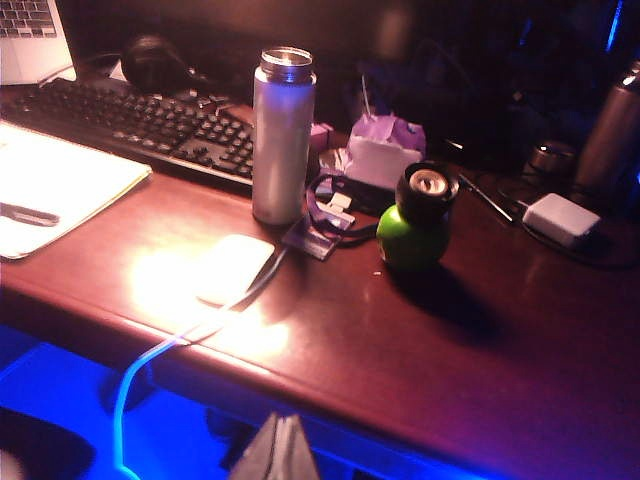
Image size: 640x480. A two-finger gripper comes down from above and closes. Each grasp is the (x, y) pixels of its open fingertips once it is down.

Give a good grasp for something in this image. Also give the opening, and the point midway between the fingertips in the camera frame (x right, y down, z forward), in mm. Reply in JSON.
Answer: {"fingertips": [[384, 195], [460, 215]], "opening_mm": 84, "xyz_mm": [102, -40, 497]}

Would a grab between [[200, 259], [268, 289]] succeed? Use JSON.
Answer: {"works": true}

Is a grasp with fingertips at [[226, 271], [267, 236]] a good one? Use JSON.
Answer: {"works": false, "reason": "finger_hits_object"}

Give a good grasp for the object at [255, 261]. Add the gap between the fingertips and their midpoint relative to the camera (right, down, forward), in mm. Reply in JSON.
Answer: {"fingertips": [[198, 261], [275, 283]], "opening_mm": 89, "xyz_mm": [-100, 34, 490]}

